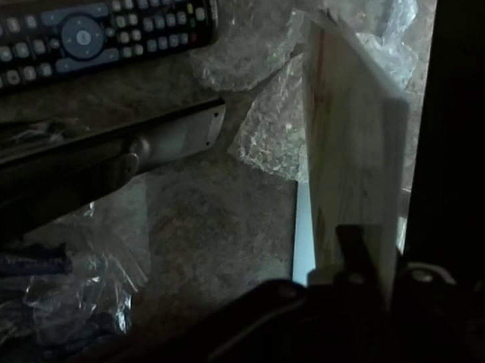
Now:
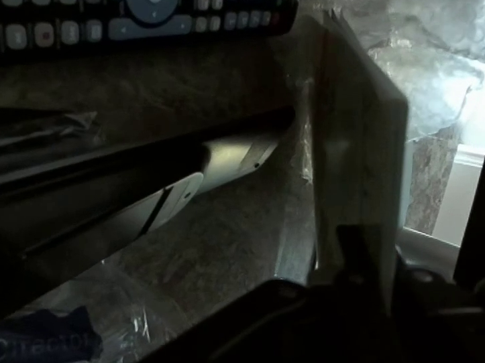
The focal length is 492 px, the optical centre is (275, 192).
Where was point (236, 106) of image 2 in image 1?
[188, 100]
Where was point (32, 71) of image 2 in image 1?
[22, 97]
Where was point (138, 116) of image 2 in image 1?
[104, 116]
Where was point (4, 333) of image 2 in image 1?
[10, 254]
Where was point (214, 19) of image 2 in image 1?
[137, 47]
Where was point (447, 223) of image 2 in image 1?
hidden
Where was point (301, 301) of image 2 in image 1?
on the gripper
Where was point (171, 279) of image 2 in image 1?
[152, 230]
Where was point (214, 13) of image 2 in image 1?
[136, 43]
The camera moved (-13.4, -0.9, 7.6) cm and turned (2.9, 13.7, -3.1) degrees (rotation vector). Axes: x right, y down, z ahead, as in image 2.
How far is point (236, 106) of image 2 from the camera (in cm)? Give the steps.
Match in image 1: (188, 100)
Lens distortion: small
With the camera's turn undone = (188, 100) rotated by (-2.9, -13.7, 3.1) degrees = (65, 112)
Parallax in x = 65 - 236 = -171 px
Pixels from centre = 65 - 275 = -210 px
Depth = (focal length · move right - pixels from centre · move ahead) / parallax = (492 · (-13.4) - (-210) · 7.6) / (-171) = (-6592.8 - (-1596)) / (-171) = -4996.8 / (-171) = 29.2 cm
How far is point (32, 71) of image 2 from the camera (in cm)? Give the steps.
Match in image 1: (22, 97)
Lens distortion: small
With the camera's turn undone = (22, 97) rotated by (-2.9, -13.7, 3.1) degrees = (-141, 89)
Parallax in x = -141 - 32 = -173 px
Pixels from centre = -141 - 275 = -416 px
Depth = (focal length · move right - pixels from centre · move ahead) / parallax = (492 · (-13.4) - (-416) · 7.6) / (-173) = (-6592.8 - (-3161.6)) / (-173) = -3431.2 / (-173) = 19.8 cm
